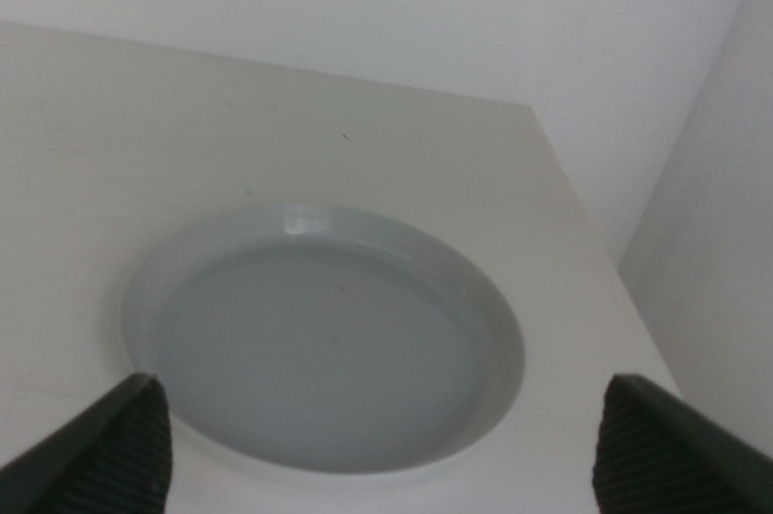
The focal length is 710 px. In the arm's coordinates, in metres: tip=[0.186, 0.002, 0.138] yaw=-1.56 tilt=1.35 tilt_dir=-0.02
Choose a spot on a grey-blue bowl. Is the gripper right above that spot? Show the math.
Grey-blue bowl: pixel (323, 339)
Spot straight below the gripper: below the picture
Offset right in the picture ≈ 0.001 m
Offset up in the picture ≈ 0.174 m
Picture right, in the arm's axes = (cos(yaw), sin(yaw)) = (cos(-1.56), sin(-1.56)) = (0.011, -1.000)
Picture up, in the arm's axes = (-sin(yaw), cos(yaw)) = (1.000, 0.011)
Move = offset right · picture right + offset up · picture up = 0.001 · (0.011, -1.000) + 0.174 · (1.000, 0.011) = (0.174, 0.001) m
Target = tip + move = (0.186, 0.002) + (0.174, 0.001) = (0.360, 0.003) m
Length of the move = √(0.174² + 0.001²) = 0.174 m
Lined up (within 0.02 m)? 0.174 ≥ 0.02, so no
